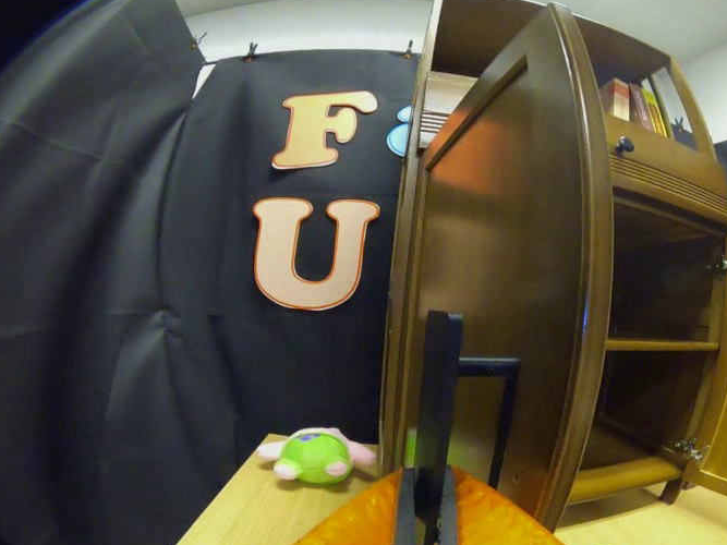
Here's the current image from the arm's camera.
The distance from the camera to the green plush toy near column 315, row 455 is 55.3 centimetres.
The surface at column 265, row 229 lies at roughly 89.0 centimetres from the camera.
The camera's distance to the light wooden table near column 240, row 524 comes out to 37.5 centimetres.
Between the surface at column 545, row 82 and the surface at column 285, row 371, the one closer to the camera is the surface at column 545, row 82.
The distance between the lens and the surface at column 484, row 504 is 8.8 centimetres.
The estimated depth of the surface at column 668, row 218 from the camera is 36.7 centimetres.
Judging by eye, the surface at column 503, row 529 is 7.1 centimetres from the camera.
